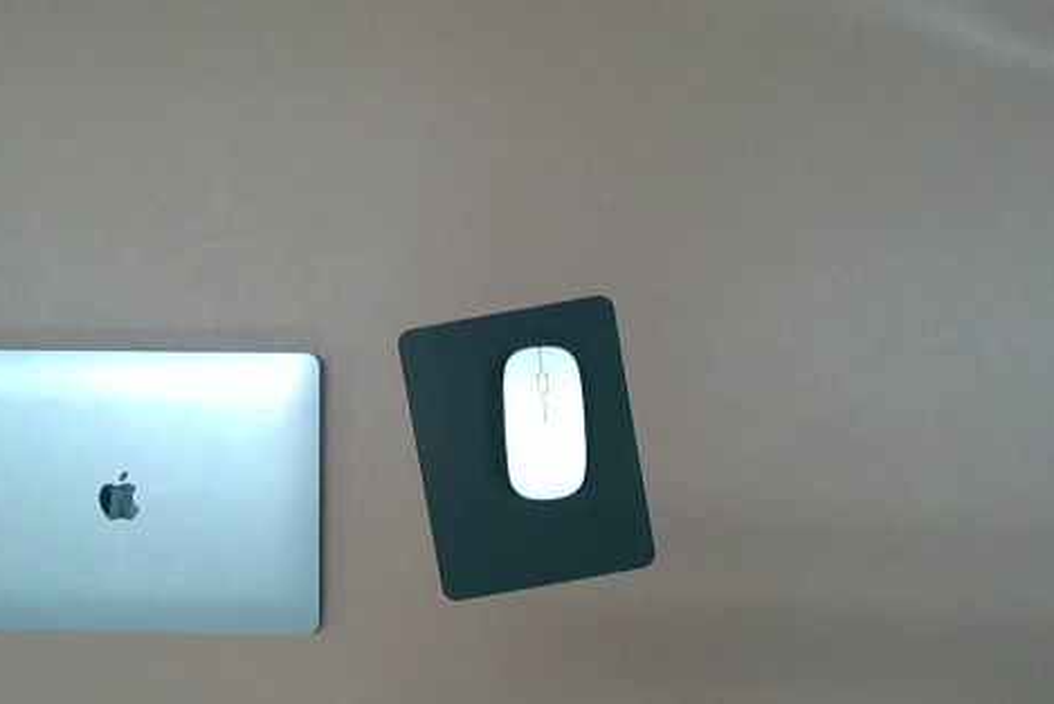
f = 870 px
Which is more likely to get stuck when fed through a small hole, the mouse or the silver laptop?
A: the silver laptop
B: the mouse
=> A
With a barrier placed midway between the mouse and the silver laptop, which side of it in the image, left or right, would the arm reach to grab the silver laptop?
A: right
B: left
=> B
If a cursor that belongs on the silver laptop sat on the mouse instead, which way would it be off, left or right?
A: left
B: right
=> B
